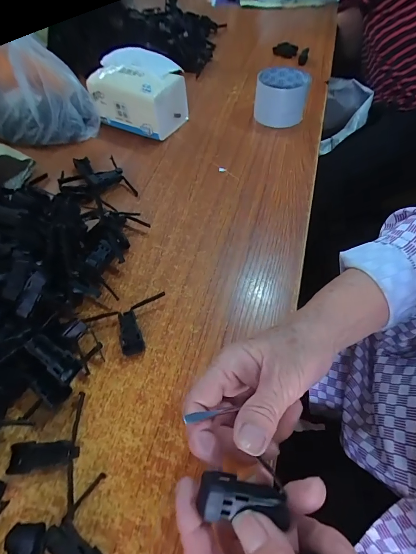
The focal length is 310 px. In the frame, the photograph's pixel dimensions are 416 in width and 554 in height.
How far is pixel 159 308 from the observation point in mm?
322

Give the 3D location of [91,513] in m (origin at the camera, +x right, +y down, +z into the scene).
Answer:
(-0.085, 0.172, 0.223)

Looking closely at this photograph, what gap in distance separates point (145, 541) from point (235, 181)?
395mm

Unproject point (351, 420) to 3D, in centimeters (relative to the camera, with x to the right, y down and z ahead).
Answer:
(15.3, 15.4, 32.6)

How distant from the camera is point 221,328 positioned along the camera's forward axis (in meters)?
0.307

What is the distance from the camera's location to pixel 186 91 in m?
0.509

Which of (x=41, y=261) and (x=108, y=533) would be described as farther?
(x=41, y=261)

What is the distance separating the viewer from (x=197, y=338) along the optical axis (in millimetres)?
302

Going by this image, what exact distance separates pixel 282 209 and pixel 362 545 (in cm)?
35.0

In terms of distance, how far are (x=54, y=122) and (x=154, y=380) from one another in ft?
1.392

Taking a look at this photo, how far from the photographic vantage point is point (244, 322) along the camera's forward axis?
312mm

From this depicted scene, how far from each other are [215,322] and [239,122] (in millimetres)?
375

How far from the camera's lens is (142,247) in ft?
1.210

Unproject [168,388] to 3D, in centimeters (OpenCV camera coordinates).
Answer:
(-3.6, 10.0, 27.5)

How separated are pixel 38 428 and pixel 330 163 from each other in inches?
26.52

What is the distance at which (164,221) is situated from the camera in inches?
15.41

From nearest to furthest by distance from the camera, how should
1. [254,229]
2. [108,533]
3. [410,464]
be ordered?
1. [108,533]
2. [410,464]
3. [254,229]

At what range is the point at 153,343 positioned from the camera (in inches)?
11.79

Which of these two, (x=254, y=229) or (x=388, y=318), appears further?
(x=254, y=229)

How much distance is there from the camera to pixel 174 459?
24.3 centimetres

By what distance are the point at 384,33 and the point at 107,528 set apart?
933 millimetres

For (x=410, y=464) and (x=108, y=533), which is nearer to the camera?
(x=108, y=533)

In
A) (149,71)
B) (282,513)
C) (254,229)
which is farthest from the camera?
(149,71)
